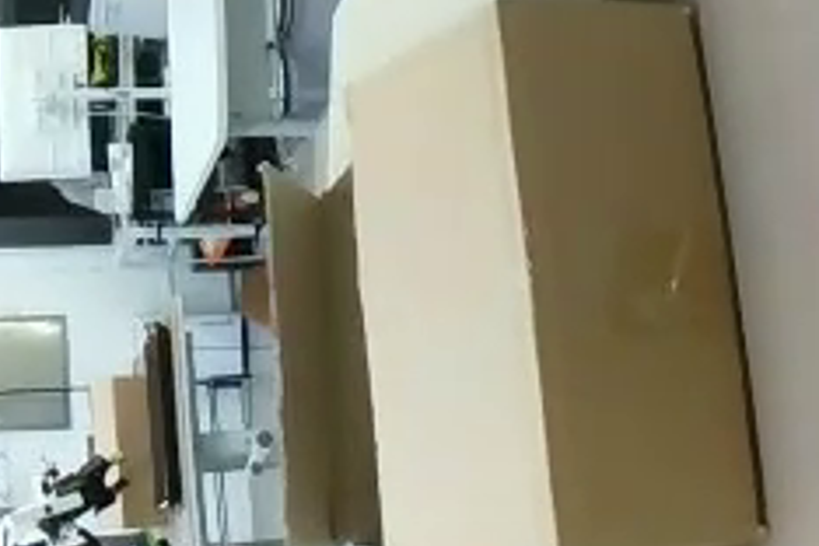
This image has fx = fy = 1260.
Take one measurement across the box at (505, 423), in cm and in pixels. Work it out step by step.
True size ≈ 17.6 cm
Edge pixels: (373, 432), (747, 407)
Apparent size = √((747 − 373)² + (432 − 407)²) = 375 px
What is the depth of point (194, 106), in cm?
210.0
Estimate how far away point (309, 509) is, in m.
0.749
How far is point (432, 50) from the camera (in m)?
0.578
